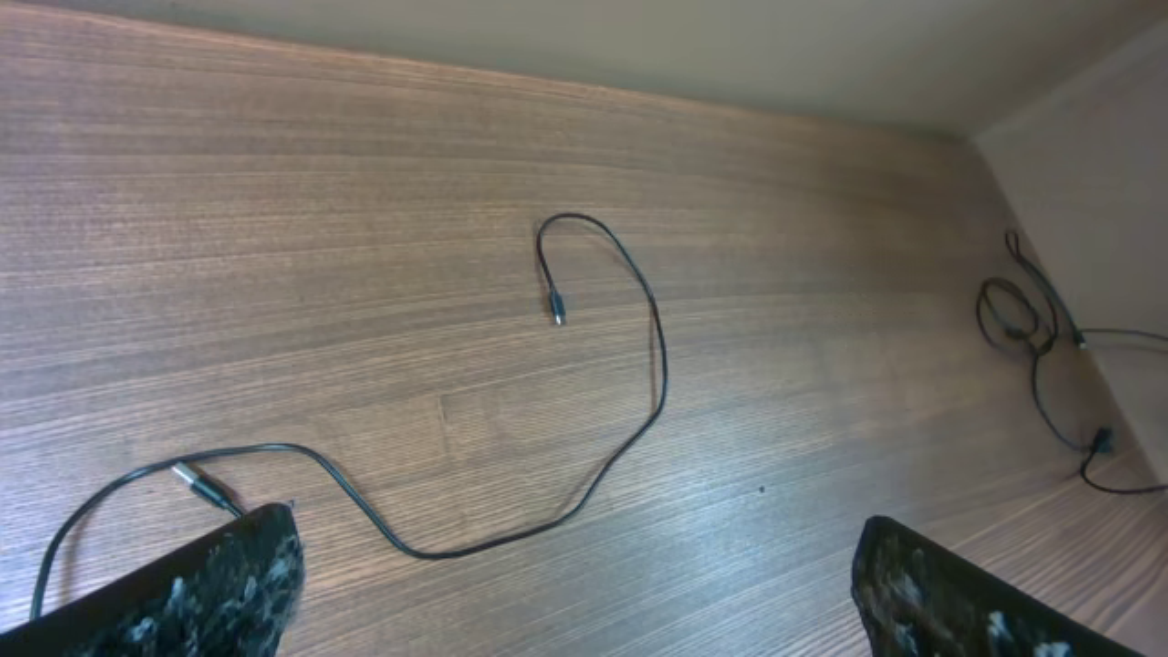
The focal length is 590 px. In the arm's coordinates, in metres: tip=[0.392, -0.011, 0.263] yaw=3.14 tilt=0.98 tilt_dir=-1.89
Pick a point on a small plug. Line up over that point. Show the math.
Small plug: pixel (205, 486)
Where the gripper would land: (367, 590)
Error right in the picture ≈ -0.089 m
Error up in the picture ≈ 0.046 m
Picture right, in the arm's axes = (cos(yaw), sin(yaw)) = (cos(3.14), sin(3.14)) = (-1.000, 0.002)
Picture up, in the arm's axes = (-sin(yaw), cos(yaw)) = (-0.002, -1.000)
Move = error right × picture right + error up × picture up = -0.089 × (-1.000, 0.002) + 0.046 × (-0.002, -1.000) = (0.089, -0.046) m
Goal = tip + move = (0.392, -0.011) + (0.089, -0.046) = (0.481, -0.057) m
Length of the move = √(0.089² + (-0.046)²) = 0.100 m
Lined up to begin with (within 0.02 m)? 0.100 ≥ 0.02, so no
